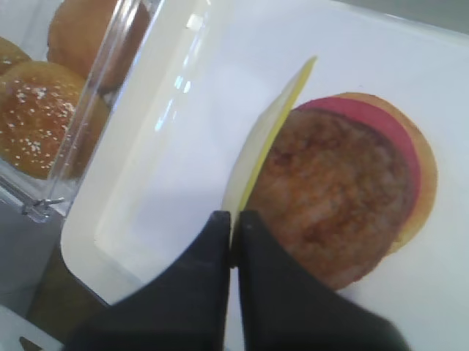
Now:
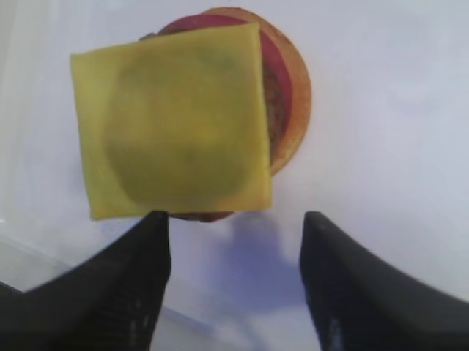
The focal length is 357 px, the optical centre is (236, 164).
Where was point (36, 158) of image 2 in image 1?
[158, 195]
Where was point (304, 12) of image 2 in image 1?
[436, 106]
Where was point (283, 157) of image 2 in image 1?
[399, 240]
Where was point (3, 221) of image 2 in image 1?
[117, 244]
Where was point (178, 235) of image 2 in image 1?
hidden
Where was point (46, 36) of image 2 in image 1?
[189, 94]
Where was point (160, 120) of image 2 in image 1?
[289, 186]
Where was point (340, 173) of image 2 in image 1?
[456, 267]
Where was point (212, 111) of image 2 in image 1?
[340, 187]
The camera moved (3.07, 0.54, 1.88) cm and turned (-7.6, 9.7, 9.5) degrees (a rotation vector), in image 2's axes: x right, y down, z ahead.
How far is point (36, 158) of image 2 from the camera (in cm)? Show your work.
Match in image 1: (158, 195)
Lens distortion: small
Without the rotation = (158, 195) rotated by (7.6, -9.7, -9.5) degrees = (95, 166)
Shift in x = 95 - 36 = 59 px
Pixels from centre = 95 - 236 = -141 px
Depth = (focal length * move right - pixels from centre * move ahead) / shift = (357 * 3.07 - (-141) * 1.88) / 59 = (1095.99 - (-265.08)) / 59 = 1361.07 / 59 = 23.1 cm
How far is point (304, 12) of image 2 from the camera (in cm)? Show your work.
Match in image 1: (436, 106)
Lens distortion: small
Without the rotation = (436, 106) rotated by (7.6, -9.7, -9.5) degrees = (353, 36)
Shift in x = 353 - 304 = 49 px
Pixels from centre = 353 - 236 = 117 px
Depth = (focal length * move right - pixels from centre * move ahead) / shift = (357 * 3.07 - 117 * 1.88) / 49 = (1095.99 - 219.96) / 49 = 876.03 / 49 = 17.9 cm
